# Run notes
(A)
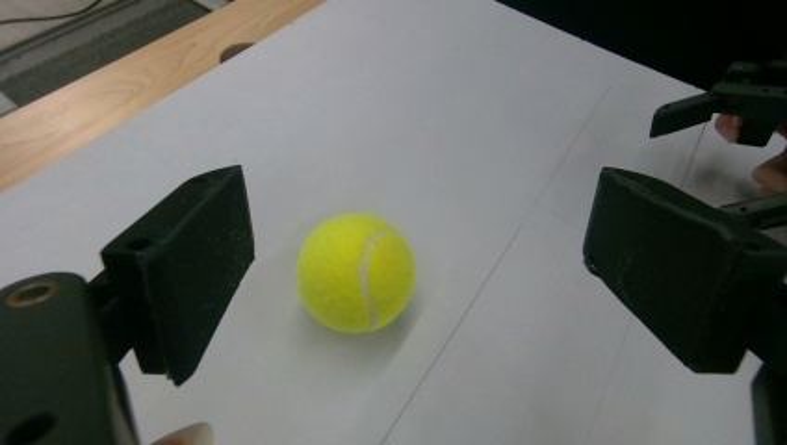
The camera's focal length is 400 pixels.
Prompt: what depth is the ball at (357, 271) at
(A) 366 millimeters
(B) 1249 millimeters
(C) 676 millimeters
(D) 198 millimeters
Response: D

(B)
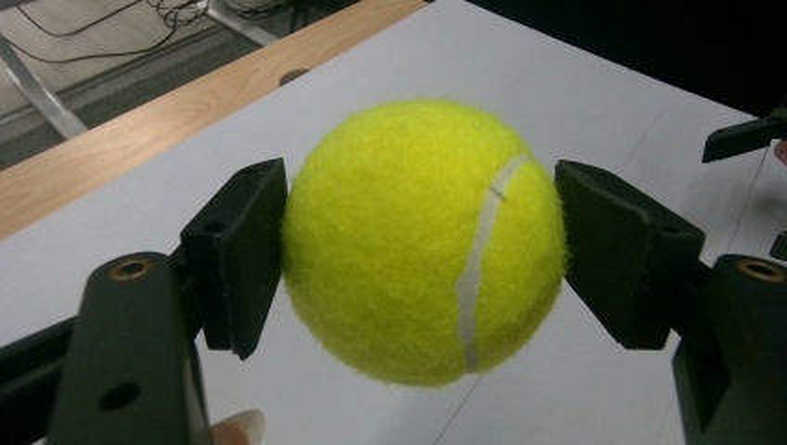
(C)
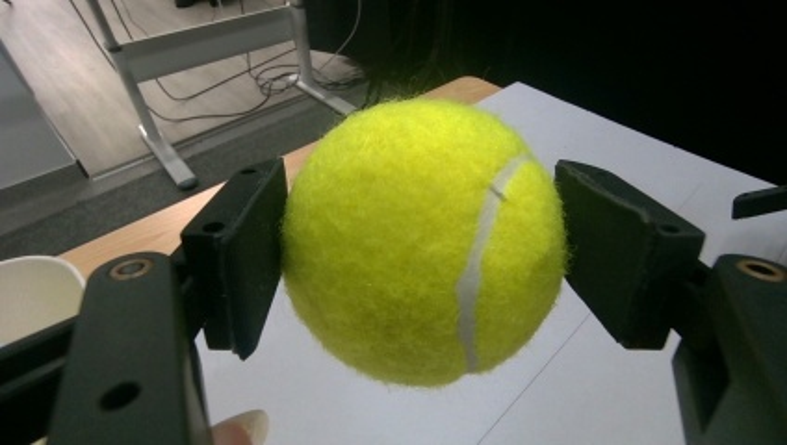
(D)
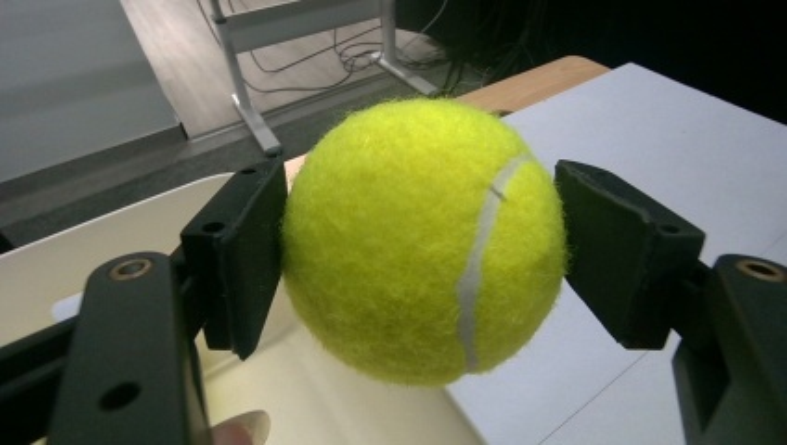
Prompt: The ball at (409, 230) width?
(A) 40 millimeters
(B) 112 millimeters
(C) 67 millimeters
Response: C

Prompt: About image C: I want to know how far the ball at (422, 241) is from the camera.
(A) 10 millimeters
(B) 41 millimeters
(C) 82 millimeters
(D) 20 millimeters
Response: C

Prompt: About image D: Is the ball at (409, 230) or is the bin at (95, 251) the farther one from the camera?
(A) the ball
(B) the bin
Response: B

